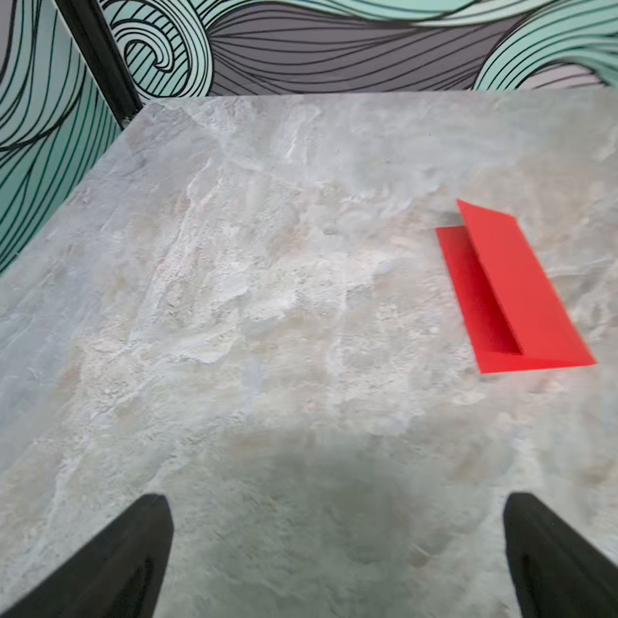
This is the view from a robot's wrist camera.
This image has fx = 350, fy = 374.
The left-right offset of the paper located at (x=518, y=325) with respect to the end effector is 108 millimeters right.
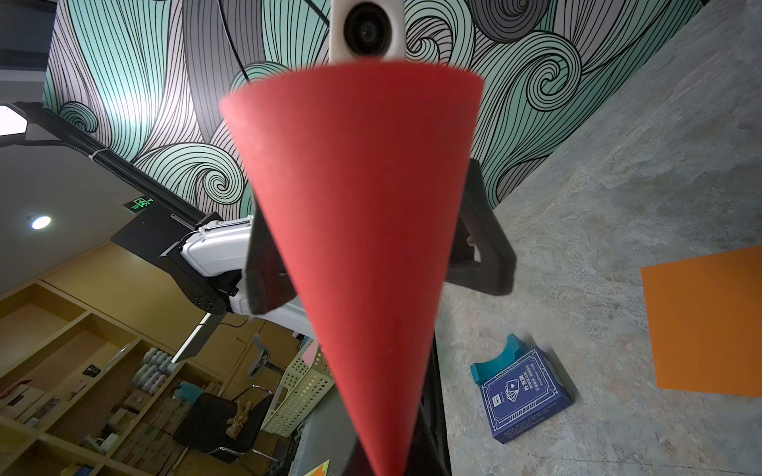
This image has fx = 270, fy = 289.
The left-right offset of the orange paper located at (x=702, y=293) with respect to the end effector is 274 millimeters right.
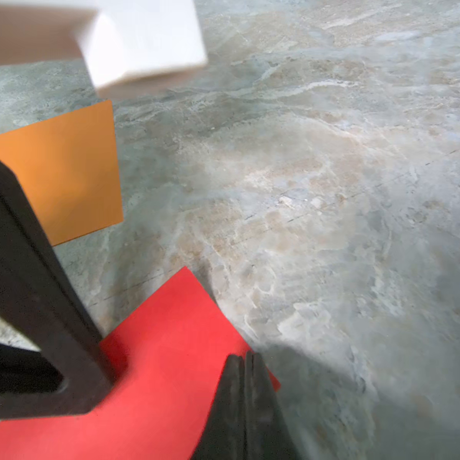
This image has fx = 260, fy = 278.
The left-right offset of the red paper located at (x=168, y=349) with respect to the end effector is 29 millimeters left.
